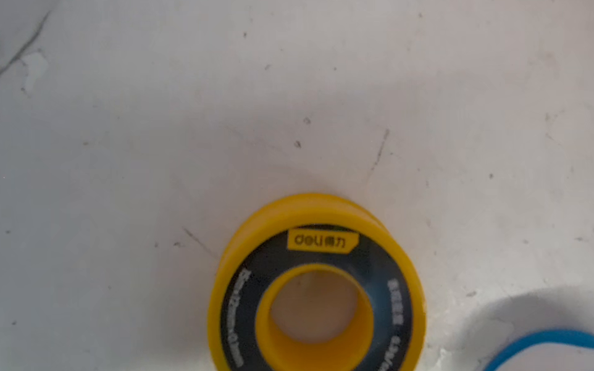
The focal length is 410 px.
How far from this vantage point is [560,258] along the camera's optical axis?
124mm

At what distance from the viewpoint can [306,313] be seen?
0.397 feet

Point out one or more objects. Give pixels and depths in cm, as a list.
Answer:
- black-yellow spool [315,314]: 12.1 cm

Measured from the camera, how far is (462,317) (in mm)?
125

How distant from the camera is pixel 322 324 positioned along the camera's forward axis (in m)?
0.12

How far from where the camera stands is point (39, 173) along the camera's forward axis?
113mm

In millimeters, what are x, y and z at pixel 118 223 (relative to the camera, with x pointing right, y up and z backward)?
(-49, -10, -116)

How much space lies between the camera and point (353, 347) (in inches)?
4.26

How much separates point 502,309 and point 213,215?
0.09 m

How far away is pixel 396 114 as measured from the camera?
11.6 cm

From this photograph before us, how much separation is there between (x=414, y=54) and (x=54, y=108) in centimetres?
9.8

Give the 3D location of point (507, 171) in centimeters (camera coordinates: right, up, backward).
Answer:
(6.1, 0.4, -11.9)

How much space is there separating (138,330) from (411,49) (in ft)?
0.35

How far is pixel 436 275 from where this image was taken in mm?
123

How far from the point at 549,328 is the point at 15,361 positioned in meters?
0.16
